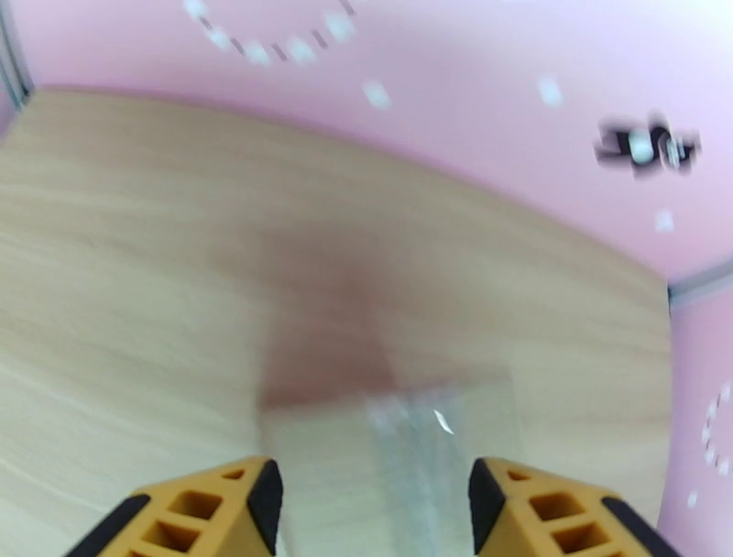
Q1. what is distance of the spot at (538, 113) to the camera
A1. The range from the camera to the spot at (538, 113) is 13.2in.

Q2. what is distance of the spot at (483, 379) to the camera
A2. The range from the camera to the spot at (483, 379) is 15.0in.

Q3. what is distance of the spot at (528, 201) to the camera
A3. The range from the camera to the spot at (528, 201) is 18.6in.

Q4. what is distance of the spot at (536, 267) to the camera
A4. The range from the camera to the spot at (536, 267) is 17.8in.

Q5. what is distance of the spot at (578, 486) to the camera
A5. The range from the camera to the spot at (578, 486) is 2.6in.

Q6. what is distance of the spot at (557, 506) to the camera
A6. The range from the camera to the spot at (557, 506) is 2.6in.

